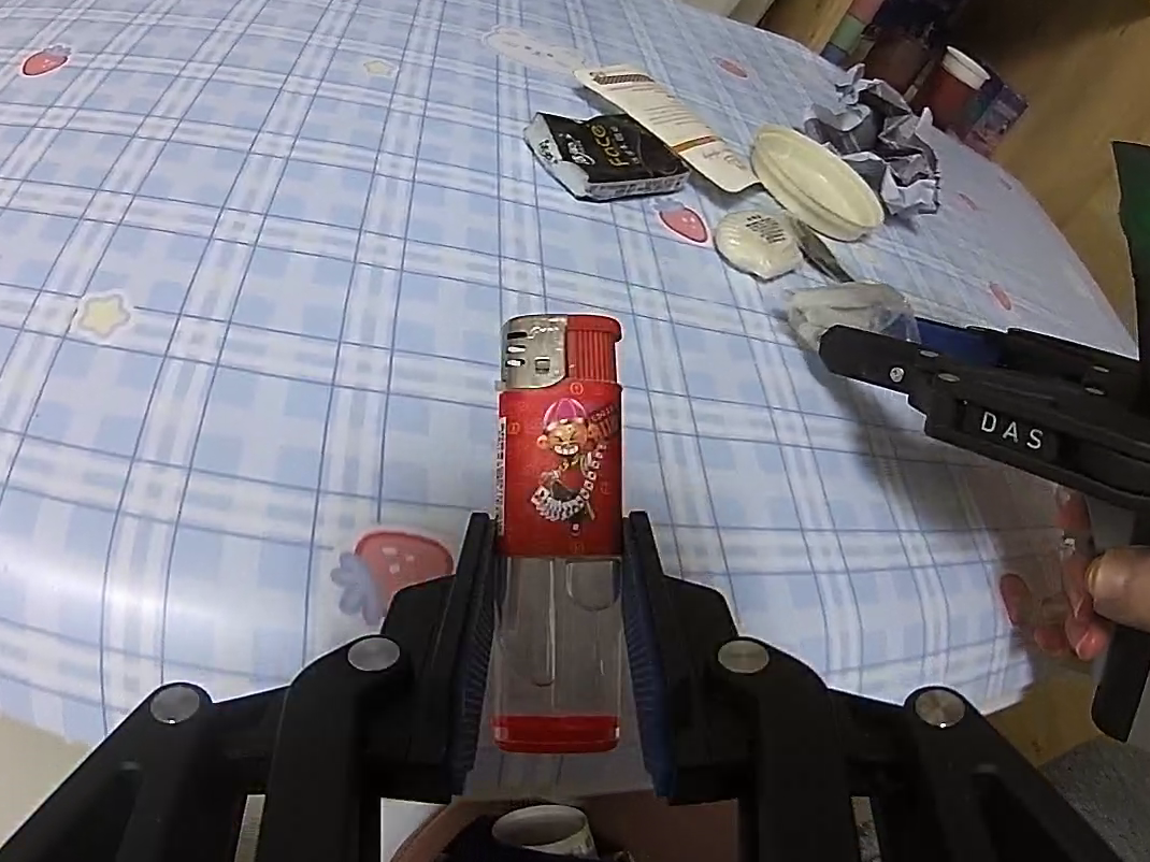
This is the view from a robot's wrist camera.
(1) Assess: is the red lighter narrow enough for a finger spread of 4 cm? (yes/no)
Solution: yes
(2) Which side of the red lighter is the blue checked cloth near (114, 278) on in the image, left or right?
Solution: left
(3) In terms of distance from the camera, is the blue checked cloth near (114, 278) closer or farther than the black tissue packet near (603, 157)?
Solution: closer
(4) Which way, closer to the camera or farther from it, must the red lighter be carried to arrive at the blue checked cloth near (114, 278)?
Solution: farther
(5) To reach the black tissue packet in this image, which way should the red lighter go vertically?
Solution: up
